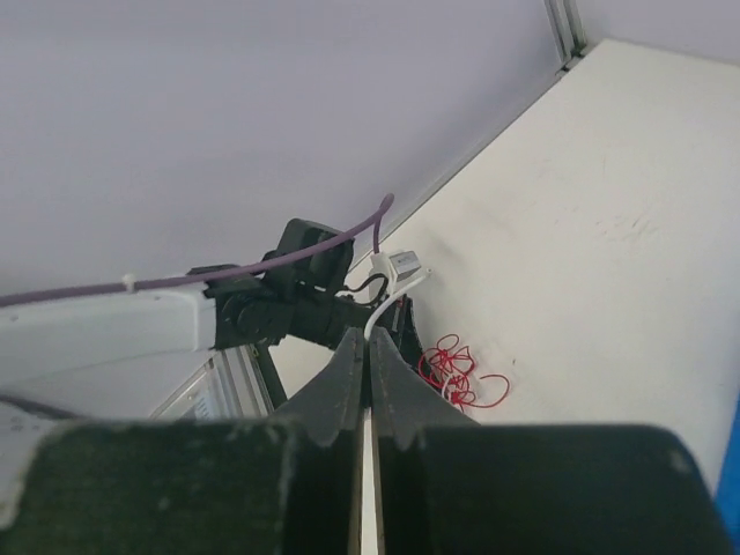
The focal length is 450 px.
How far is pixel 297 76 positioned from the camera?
1.889 feet

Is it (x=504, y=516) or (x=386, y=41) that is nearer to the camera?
(x=504, y=516)

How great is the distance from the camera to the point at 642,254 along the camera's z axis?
472 millimetres

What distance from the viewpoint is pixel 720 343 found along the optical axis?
0.395 metres

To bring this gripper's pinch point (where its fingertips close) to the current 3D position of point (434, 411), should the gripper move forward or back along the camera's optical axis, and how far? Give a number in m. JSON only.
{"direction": "back", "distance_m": 0.069}

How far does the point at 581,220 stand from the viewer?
0.532m

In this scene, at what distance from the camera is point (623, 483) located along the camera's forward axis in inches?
1.20

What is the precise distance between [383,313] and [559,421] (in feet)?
0.671

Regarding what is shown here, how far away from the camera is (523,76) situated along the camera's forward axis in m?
0.725

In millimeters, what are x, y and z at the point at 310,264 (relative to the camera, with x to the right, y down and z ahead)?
(-59, -19, 439)

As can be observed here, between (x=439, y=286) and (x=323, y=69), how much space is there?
32.1cm

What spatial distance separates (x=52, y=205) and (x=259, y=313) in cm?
33.6

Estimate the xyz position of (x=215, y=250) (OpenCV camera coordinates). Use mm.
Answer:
(-231, -49, 668)

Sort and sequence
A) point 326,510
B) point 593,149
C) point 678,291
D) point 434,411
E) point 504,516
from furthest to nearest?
point 593,149
point 678,291
point 434,411
point 326,510
point 504,516

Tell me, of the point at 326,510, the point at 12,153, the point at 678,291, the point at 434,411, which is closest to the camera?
the point at 326,510

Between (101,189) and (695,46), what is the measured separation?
752 millimetres

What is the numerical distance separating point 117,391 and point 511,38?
84.0 centimetres

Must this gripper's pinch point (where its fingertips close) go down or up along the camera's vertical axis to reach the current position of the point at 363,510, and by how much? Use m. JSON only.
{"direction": "down", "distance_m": 0.033}

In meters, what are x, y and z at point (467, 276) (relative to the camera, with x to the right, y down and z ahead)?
(0.124, -0.008, 0.582)

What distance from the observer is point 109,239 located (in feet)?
1.945

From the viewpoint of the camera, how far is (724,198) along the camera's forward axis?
1.493ft

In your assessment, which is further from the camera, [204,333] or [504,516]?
[204,333]

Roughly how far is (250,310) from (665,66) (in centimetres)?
59.8

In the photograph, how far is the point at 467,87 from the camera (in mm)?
692

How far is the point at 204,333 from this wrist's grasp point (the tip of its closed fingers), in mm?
274

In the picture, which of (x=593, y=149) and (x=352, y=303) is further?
(x=593, y=149)

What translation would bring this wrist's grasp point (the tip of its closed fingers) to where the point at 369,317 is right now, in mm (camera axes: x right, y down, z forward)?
(-1, 19, 333)
